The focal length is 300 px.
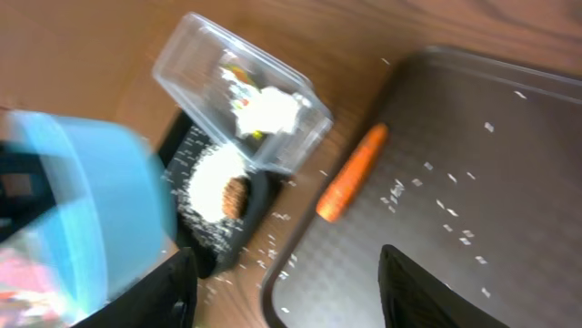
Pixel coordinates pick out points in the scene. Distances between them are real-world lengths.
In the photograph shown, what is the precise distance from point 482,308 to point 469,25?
30.9cm

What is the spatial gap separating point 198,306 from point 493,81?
50.6 cm

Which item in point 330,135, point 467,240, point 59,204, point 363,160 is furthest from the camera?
point 330,135

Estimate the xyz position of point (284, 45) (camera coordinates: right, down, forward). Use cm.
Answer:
(-0.6, -19.9, 50.1)

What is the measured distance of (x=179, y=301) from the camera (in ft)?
0.269

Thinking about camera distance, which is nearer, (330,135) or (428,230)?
(428,230)

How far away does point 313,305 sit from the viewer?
1.196 feet

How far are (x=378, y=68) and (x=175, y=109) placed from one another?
0.427m

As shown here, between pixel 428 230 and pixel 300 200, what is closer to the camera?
pixel 428 230

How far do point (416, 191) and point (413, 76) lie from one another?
144mm

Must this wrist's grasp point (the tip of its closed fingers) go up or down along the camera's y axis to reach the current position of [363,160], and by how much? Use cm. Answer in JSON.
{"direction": "up", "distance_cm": 3.7}

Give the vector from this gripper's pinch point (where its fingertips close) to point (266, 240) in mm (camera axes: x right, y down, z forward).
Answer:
(-30, 77, 332)

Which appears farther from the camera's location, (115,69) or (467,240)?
(115,69)

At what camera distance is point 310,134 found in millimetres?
391

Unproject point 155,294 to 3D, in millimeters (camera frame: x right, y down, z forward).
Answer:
(-30, 30, 67)

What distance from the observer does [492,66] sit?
1.051ft

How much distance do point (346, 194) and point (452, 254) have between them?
126 millimetres

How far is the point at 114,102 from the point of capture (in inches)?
30.94

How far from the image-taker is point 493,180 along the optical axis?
0.296 meters

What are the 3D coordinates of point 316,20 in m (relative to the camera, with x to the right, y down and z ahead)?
(0.047, -0.229, 0.474)

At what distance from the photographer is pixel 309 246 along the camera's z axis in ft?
1.267

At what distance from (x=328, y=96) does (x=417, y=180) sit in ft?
0.571

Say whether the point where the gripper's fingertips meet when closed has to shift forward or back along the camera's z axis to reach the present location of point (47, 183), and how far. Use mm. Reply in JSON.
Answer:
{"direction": "forward", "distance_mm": 101}

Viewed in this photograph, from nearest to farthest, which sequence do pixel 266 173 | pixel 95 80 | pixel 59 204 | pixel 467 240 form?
1. pixel 59 204
2. pixel 467 240
3. pixel 266 173
4. pixel 95 80

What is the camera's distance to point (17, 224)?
0.187 metres

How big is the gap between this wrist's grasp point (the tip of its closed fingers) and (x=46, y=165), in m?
0.191

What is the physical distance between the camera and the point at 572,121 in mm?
274
